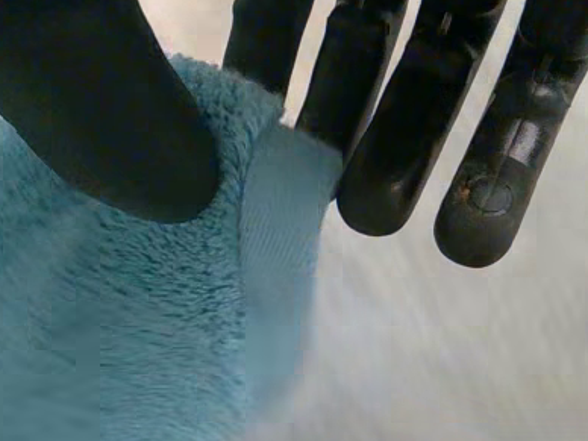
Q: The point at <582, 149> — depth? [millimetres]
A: 585 millimetres or so.
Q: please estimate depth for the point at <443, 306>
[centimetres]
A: Estimated at 65.7 centimetres.
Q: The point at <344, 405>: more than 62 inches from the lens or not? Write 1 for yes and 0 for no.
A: 0
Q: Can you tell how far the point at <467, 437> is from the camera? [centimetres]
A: About 71.8 centimetres.
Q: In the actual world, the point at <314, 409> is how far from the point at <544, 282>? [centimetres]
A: Straight line: 30.6 centimetres.
